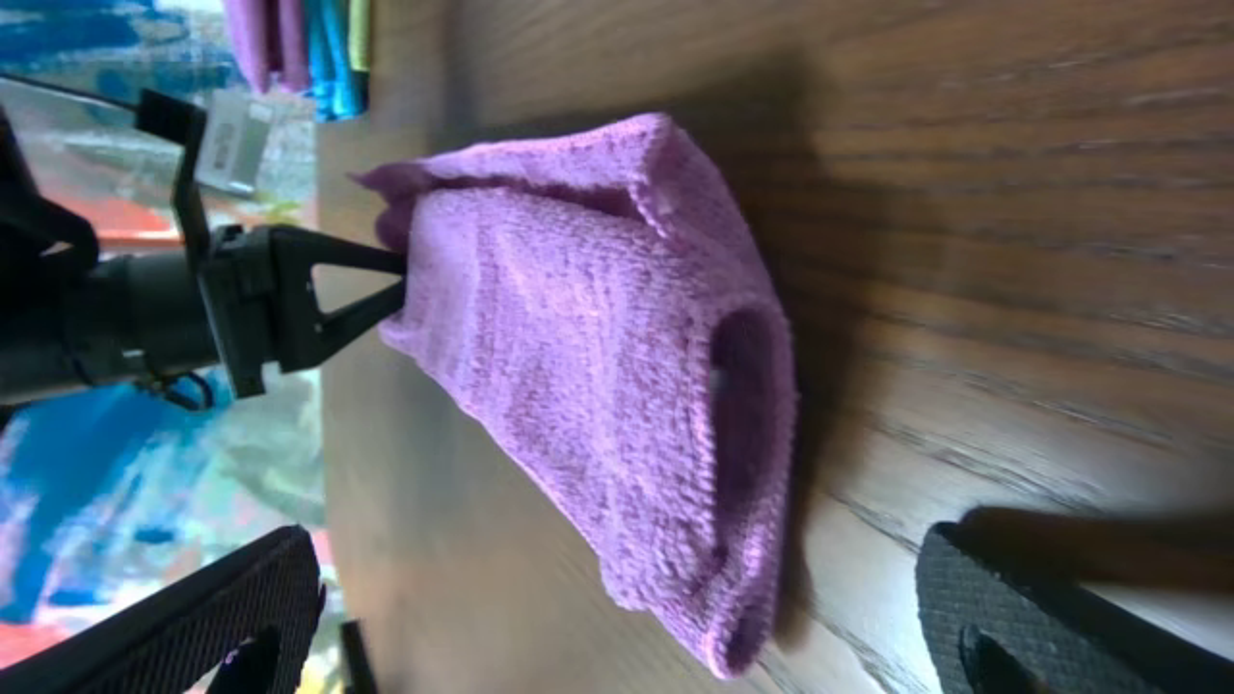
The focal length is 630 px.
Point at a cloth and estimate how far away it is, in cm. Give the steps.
Pixel: (272, 47)
Opposite edges: (234, 49), (305, 42)
Apparent size = √((305 - 234)² + (49 - 42)²) = 71 px
Real size ≈ 5.3 cm
Distance from the camera = focal length · real size / apparent size = 630 · 5.3 / 71 = 47.0 cm
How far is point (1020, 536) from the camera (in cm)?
8.5
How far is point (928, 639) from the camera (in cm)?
9.4
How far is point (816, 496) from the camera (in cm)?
11.6
